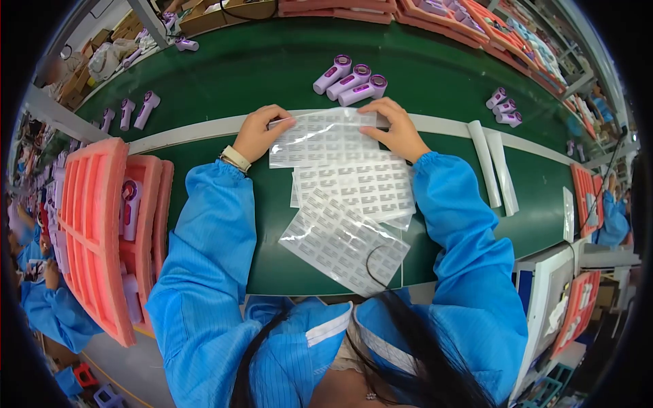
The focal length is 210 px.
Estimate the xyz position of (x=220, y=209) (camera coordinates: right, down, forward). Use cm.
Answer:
(-15.3, 0.3, 27.5)

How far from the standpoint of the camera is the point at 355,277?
0.33 meters

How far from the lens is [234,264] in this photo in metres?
0.30

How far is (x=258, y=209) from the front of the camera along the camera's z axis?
1.119 ft

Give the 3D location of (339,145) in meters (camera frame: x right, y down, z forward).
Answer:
(0.022, -0.109, 0.360)

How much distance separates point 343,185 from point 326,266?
13.7 cm

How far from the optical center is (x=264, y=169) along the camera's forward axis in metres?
0.35

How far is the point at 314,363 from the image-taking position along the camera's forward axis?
0.15 m

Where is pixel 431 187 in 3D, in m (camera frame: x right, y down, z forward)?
(0.160, -0.031, 0.292)

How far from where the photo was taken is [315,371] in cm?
14.7

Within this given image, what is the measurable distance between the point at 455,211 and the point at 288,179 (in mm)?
283

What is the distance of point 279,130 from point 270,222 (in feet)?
0.51

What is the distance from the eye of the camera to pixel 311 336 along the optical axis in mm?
176

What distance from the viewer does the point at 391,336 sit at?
186 mm

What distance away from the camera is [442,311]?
192mm

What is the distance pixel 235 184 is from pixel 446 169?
33.1 cm
